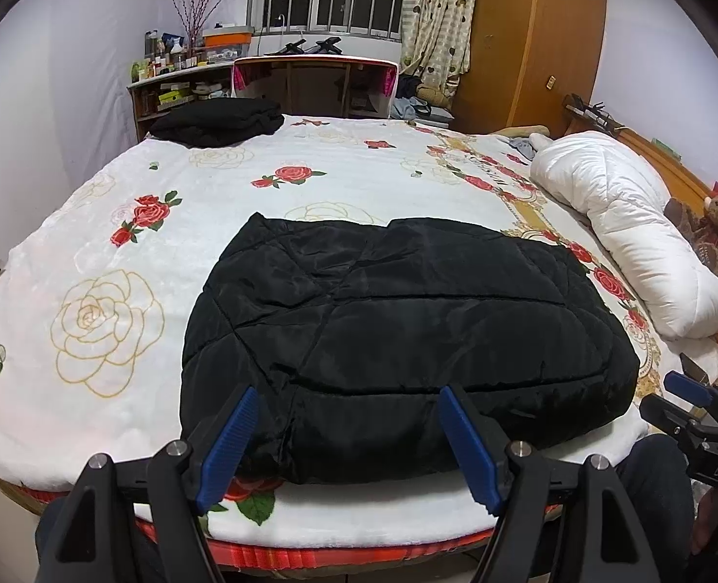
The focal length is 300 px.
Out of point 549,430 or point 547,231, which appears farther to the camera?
point 547,231

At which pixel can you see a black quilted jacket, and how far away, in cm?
[399,327], 21.3 cm

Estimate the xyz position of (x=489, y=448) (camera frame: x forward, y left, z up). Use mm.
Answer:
(70, -37, -43)

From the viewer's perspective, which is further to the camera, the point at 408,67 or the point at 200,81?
the point at 408,67

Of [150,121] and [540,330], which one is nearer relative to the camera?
[540,330]

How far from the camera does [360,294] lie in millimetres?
240

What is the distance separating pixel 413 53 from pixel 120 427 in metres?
2.263

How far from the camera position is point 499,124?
52.19 inches

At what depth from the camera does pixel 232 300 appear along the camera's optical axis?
0.767ft

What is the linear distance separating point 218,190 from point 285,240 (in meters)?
0.369

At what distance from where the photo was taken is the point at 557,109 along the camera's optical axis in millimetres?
1153

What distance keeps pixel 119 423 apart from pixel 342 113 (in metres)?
1.857

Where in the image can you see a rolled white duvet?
(632, 226)

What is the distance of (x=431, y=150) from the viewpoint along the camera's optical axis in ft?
3.146

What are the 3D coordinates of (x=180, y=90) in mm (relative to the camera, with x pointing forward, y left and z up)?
(1263, 1053, 1242)

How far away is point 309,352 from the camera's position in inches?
8.02

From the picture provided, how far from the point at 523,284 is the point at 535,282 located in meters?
0.023

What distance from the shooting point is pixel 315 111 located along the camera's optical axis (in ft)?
5.319

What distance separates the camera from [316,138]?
87.9 cm
